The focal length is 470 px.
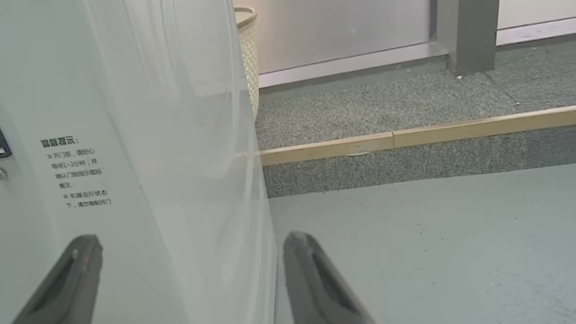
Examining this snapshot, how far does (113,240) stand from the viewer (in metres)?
0.280

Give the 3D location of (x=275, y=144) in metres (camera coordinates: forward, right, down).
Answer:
(1.019, -0.030, -0.036)

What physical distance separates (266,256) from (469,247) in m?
0.361

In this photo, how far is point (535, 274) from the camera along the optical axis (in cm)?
78.7

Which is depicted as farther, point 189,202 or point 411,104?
point 411,104

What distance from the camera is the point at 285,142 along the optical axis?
3.344 feet

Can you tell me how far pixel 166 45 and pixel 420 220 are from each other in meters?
0.719

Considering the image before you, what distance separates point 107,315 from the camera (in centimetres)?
31.4

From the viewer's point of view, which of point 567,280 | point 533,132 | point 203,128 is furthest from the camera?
point 533,132

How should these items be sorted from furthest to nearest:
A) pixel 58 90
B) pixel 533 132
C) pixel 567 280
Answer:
1. pixel 533 132
2. pixel 567 280
3. pixel 58 90

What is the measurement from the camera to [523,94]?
103.9cm

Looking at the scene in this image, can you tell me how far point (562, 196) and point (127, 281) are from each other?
871 mm

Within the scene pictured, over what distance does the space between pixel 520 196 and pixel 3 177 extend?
3.003ft

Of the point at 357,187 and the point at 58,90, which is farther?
the point at 357,187

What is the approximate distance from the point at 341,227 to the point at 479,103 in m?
0.380

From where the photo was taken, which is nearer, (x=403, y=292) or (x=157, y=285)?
(x=157, y=285)

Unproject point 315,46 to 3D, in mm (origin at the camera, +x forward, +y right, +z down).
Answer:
(1219, 62, -288)

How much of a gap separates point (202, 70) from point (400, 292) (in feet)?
1.718

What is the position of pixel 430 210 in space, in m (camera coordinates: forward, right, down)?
(0.958, 0.265, 0.094)

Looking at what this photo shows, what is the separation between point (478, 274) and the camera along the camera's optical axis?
79.9 cm

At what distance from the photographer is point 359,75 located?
1195mm

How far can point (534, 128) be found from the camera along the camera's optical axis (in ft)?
3.230

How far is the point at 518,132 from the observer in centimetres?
98.9
